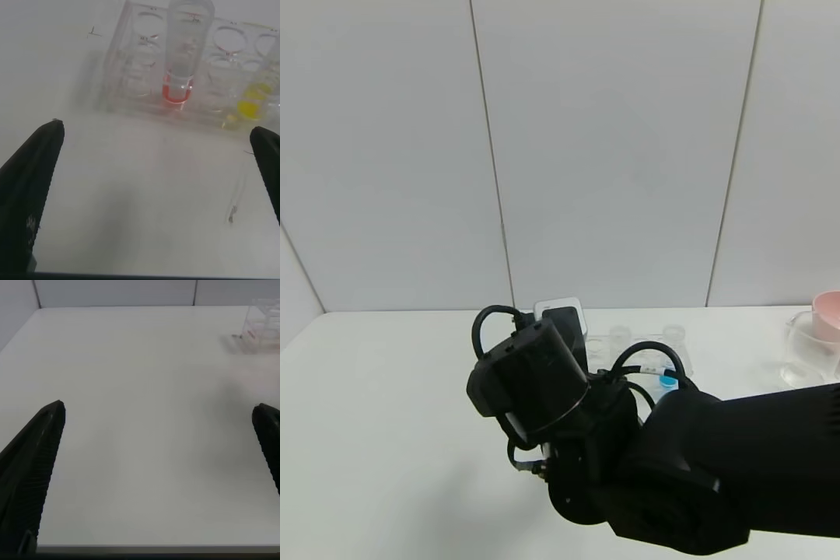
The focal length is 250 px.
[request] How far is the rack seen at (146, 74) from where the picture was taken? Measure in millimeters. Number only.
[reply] 287
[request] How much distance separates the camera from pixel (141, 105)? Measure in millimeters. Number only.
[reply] 273
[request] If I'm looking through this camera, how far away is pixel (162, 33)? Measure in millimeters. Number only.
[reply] 320
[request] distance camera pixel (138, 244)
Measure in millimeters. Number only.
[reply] 219
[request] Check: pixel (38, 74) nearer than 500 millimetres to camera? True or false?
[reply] true
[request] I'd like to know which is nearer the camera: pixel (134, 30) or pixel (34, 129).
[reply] pixel (34, 129)
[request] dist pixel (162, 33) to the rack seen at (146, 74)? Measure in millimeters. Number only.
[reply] 73
